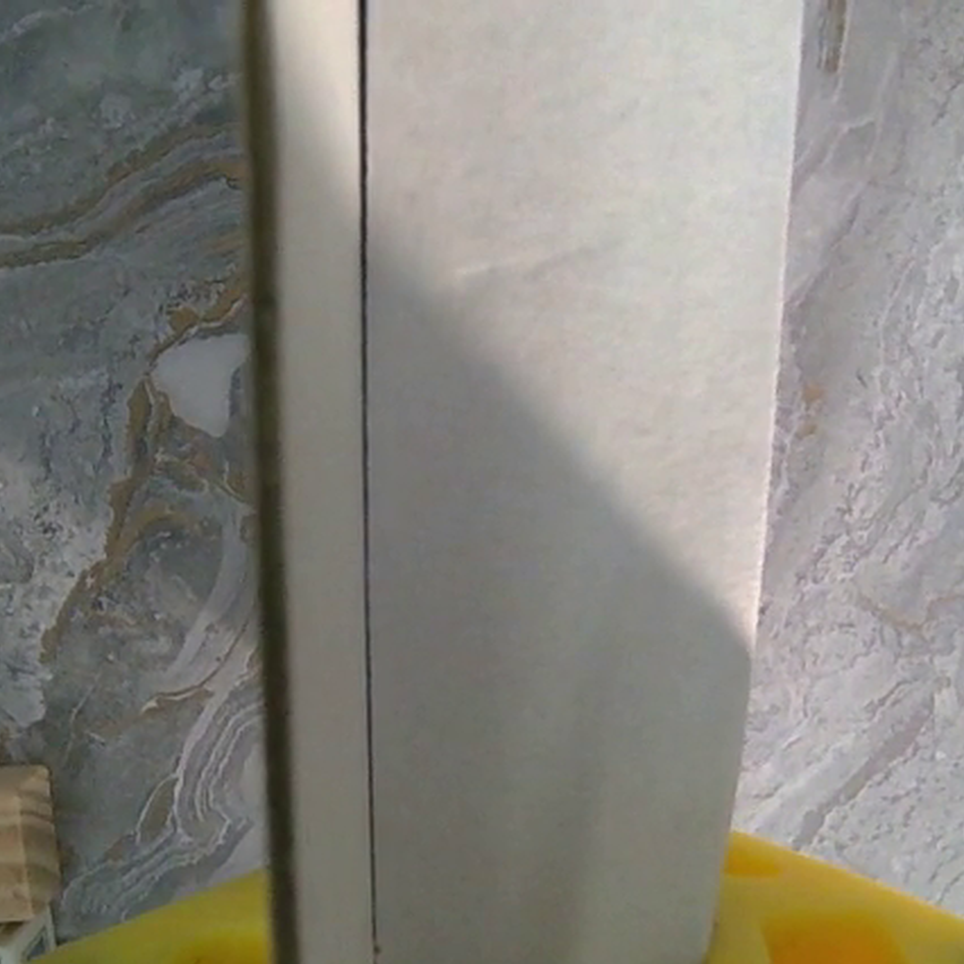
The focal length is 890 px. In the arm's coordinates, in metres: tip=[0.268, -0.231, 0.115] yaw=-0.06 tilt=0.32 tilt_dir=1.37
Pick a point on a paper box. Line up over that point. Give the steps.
Paper box: at (548, 566)
Going straight down, the gripper lands at: (525, 878)
Error right in the picture ≈ 0.001 m
Error up in the picture ≈ 0.038 m
Picture right, in the arm's axes = (cos(yaw), sin(yaw)) = (cos(-0.06), sin(-0.06)) = (0.998, -0.060)
Picture up, in the arm's axes = (-sin(yaw), cos(yaw)) = (0.060, 0.998)
Move = error right × picture right + error up × picture up = 0.001 × (0.998, -0.060) + 0.038 × (0.060, 0.998) = (0.003, 0.038) m
Target = tip + move = (0.268, -0.231) + (0.003, 0.038) = (0.271, -0.193) m
Length of the move = √(0.003² + 0.038²) = 0.038 m
Lined up to begin with (within 0.02 m)? 0.038 ≥ 0.02, so no
